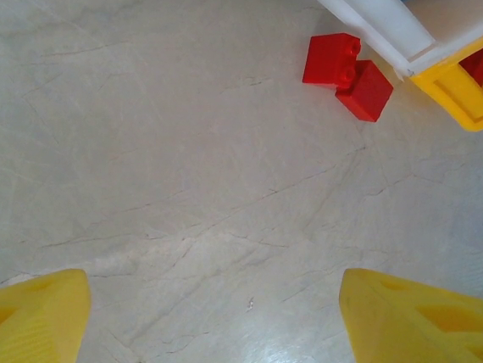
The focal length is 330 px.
Of the left or right border of the picture, which does the white container at [415, 34] sit away from?
=> left
If you cut the picture in two and binned the half with the red lego at [332, 53], which half, right or left, did you bin?
=> right
To get the red lego at [332, 53] out of the picture by the shortest sideways route, do I slide it right or left?
=> right
